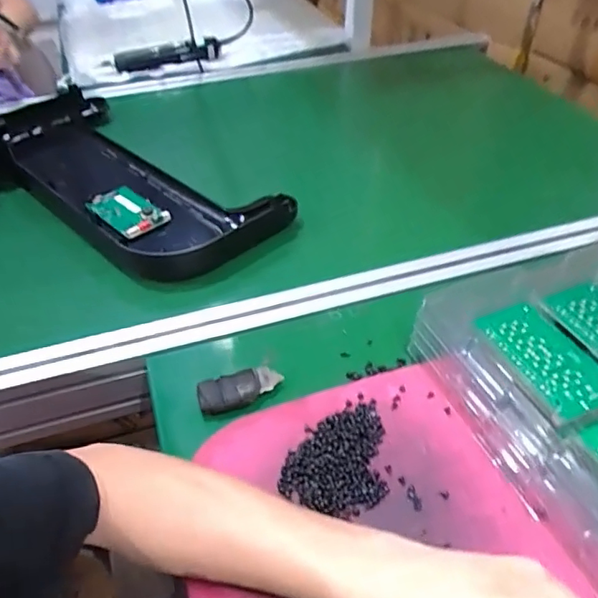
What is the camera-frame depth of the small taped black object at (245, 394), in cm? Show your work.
Edges: (198, 401), (284, 378)
Actual span across the line of sight ≈ 7.7 cm
Span in the image = √((284 - 198)² + (401 - 378)²) = 89 px
Focal length ≈ 550 px
Distance = focal length × actual span / span in the image = 550 × 7.7 / 89 = 47.6 cm
